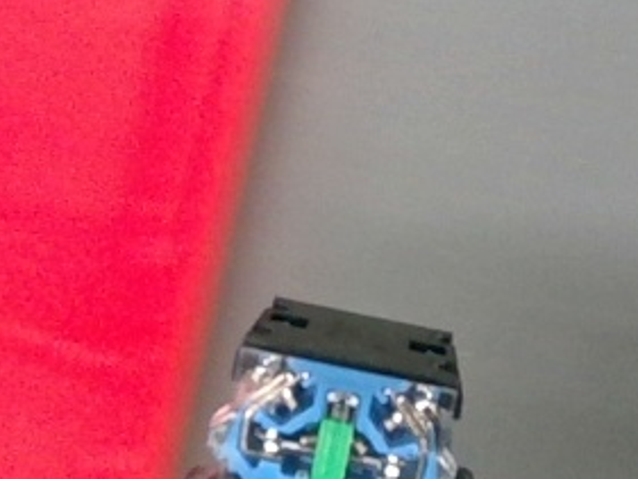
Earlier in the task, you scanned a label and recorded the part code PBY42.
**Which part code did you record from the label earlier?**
PBY42

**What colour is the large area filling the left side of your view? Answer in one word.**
Red

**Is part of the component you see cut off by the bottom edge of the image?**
Yes, it is cut off.

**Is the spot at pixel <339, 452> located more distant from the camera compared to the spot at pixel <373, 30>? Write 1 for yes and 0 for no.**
0

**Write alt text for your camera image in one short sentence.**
A small blue and black component with a green strip and metal parts sits in front of a grey surface beside a red area.

